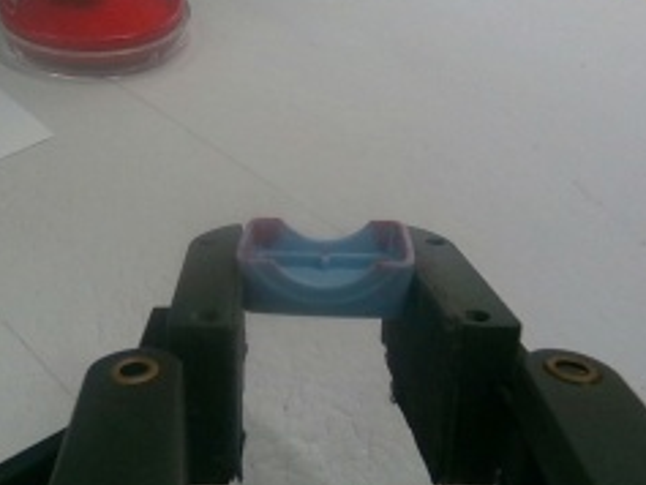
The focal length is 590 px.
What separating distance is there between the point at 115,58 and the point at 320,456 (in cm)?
16.5

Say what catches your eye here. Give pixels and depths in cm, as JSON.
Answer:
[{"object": "blue cap", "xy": [323, 271], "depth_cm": 7.9}, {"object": "dish", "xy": [94, 12], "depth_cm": 23.3}]

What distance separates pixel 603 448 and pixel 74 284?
0.137 metres

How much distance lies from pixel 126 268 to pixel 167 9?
0.430 feet

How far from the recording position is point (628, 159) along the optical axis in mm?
243

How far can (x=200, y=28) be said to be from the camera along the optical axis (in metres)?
0.263

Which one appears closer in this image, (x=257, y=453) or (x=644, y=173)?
(x=257, y=453)

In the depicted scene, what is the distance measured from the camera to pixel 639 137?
0.257 meters

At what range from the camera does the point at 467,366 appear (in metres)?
0.071

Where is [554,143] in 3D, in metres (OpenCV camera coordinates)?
(0.090, -0.039, 0.243)

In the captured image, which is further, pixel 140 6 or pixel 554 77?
pixel 554 77

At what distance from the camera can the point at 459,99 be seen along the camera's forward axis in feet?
0.836

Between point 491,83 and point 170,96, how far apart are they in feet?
0.462

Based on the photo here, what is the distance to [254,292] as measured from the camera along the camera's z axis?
7.8 cm

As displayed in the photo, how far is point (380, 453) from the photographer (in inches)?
5.49

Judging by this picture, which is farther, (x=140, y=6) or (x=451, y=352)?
(x=140, y=6)

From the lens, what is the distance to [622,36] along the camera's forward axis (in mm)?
323

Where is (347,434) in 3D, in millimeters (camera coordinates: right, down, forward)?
(5, 45, 141)
